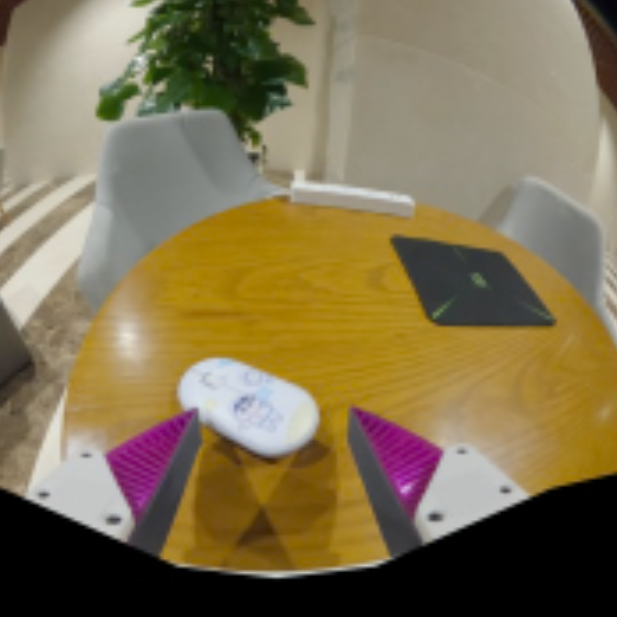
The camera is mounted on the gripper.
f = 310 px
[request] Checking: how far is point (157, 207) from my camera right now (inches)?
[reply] It's 36.3 in away.
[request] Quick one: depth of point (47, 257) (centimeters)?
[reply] Its depth is about 163.2 cm.
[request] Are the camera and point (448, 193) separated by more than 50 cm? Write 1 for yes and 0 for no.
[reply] 1
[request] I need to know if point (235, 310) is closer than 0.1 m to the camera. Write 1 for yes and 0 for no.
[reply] 0
